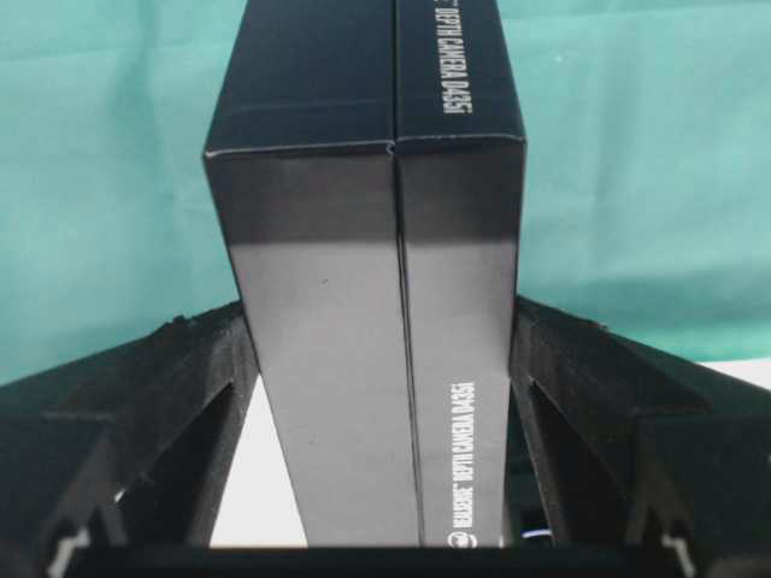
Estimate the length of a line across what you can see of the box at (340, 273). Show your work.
Actual size ≈ 4.9 cm
Opposite edges: (234, 273), (515, 273)
Size in pixels = 515 − 234 = 281 px
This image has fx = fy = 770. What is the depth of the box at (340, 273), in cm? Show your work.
Distance = focal length × actual size / size in pixels = 770 × 4.9 / 281 = 13.4 cm
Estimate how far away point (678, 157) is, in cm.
46.9
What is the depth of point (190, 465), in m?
0.13
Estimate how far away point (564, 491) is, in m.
0.13
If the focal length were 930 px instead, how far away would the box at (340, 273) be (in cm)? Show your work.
Distance = focal length × actual size / size in pixels = 930 × 4.9 / 281 = 16.2 cm
